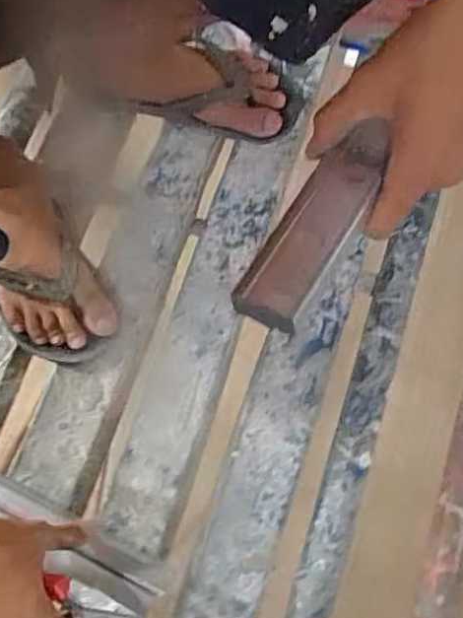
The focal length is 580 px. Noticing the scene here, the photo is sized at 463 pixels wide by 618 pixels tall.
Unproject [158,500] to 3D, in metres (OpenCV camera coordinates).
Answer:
(-0.071, 0.184, 0.552)

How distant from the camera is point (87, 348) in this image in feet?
1.912

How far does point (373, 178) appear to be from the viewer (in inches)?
13.05

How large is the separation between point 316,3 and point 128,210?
28.2cm

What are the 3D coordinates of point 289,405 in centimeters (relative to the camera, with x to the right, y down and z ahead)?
(5.7, 9.7, 58.0)

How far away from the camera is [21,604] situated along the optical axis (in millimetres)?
424

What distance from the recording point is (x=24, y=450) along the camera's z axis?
0.564 metres

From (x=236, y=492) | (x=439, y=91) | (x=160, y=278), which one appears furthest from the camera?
(x=160, y=278)

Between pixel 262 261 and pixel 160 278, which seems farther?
pixel 160 278

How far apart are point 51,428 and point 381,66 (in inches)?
17.49

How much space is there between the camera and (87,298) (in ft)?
1.895

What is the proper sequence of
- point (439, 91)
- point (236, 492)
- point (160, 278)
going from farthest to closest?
point (160, 278) → point (236, 492) → point (439, 91)

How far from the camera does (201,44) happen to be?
626 mm

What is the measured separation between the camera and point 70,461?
1.838 ft

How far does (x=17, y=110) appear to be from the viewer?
26.25 inches

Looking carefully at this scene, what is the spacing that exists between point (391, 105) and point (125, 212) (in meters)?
0.389

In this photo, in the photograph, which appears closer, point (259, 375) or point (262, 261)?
point (262, 261)

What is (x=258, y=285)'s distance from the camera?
0.999 ft

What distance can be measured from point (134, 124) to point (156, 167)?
58 millimetres

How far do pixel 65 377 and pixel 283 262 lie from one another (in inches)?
13.76

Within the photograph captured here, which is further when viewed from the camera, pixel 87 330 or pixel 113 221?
pixel 113 221

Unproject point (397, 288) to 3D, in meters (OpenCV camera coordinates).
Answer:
(0.173, -0.021, 0.607)

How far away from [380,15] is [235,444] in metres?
0.459
